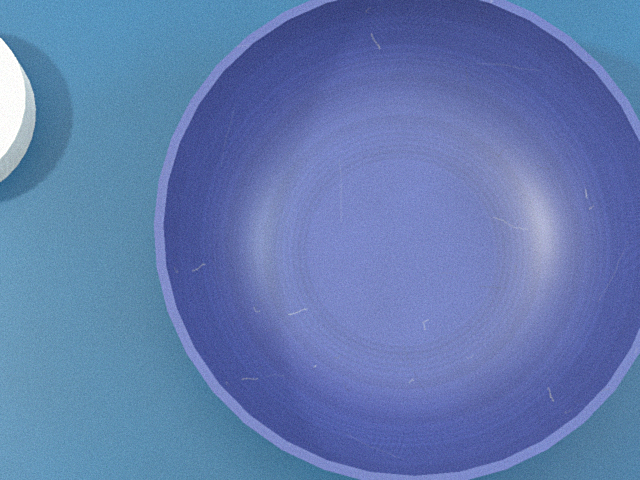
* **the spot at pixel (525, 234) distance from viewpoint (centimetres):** 48.3
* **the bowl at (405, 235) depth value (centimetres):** 48.4
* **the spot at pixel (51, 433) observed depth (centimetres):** 47.4
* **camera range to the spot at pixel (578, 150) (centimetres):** 47.0
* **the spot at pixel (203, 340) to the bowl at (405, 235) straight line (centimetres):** 8.5
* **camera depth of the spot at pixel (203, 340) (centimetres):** 44.3
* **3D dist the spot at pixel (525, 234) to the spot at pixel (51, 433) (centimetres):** 17.7
